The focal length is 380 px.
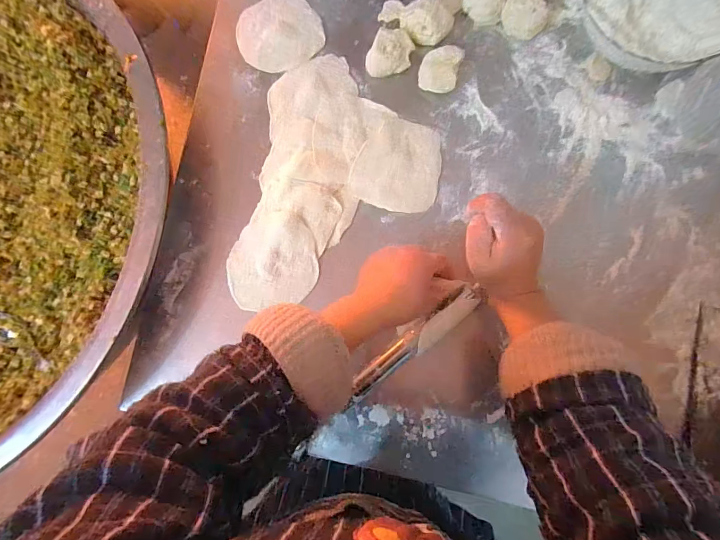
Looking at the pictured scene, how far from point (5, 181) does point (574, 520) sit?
820 millimetres

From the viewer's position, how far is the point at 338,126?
1.553 feet

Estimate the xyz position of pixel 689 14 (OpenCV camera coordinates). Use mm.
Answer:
(352, -273, 411)

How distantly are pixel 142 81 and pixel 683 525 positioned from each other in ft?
1.957

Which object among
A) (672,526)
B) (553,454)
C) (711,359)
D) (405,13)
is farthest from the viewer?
(405,13)

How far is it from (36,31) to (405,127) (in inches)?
19.13

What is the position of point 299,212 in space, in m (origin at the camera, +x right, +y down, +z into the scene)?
(-0.072, -0.069, 0.457)

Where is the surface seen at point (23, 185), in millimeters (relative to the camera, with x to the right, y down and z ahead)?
(-522, -131, 596)

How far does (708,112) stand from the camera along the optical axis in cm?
41.6

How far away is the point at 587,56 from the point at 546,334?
0.363 meters

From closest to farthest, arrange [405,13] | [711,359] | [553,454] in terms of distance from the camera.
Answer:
[553,454] → [711,359] → [405,13]

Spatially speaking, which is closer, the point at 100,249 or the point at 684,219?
the point at 684,219

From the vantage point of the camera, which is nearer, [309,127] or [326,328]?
[326,328]

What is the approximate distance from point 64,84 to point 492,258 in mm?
565

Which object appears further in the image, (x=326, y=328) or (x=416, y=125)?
(x=416, y=125)

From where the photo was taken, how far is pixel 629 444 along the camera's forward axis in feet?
0.825

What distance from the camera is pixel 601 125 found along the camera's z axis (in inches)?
17.75

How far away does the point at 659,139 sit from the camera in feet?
1.447

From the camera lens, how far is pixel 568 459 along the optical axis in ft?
0.870

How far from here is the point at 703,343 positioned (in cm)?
41.0

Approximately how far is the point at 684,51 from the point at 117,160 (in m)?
0.679

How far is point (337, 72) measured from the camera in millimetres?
490

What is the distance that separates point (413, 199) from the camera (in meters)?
0.461
